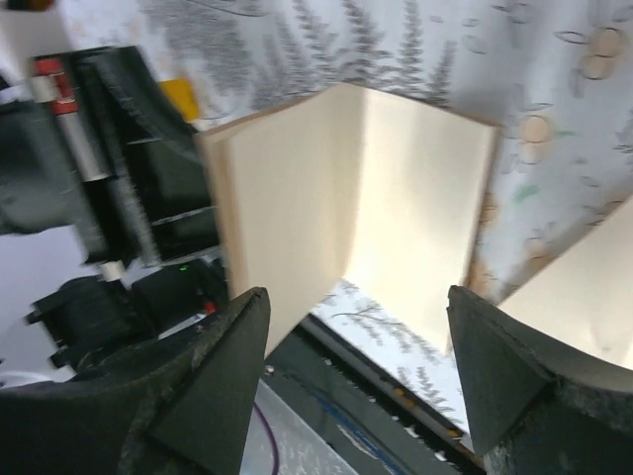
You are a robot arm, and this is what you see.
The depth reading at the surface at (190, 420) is 0.09 meters.
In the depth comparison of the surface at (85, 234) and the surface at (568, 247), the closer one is the surface at (568, 247).
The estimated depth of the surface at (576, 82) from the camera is 0.14 meters.
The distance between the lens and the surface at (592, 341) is 0.17 meters.
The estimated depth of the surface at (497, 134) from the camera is 0.17 meters.
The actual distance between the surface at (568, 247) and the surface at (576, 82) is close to 0.06 meters.
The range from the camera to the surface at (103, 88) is 0.19 meters.
